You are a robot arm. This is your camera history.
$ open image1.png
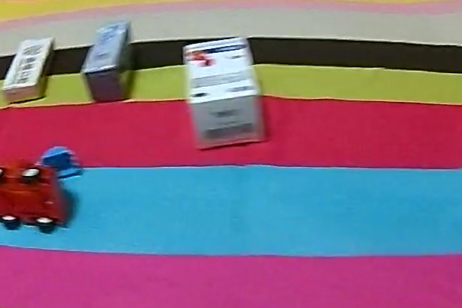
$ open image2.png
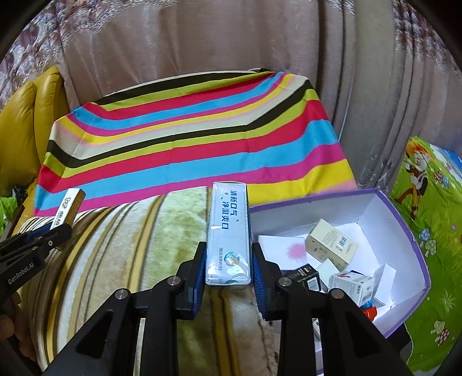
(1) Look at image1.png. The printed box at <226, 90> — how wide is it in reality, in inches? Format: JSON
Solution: {"result_in": 1.7}
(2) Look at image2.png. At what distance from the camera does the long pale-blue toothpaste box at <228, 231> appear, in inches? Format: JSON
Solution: {"result_in": 4.1}
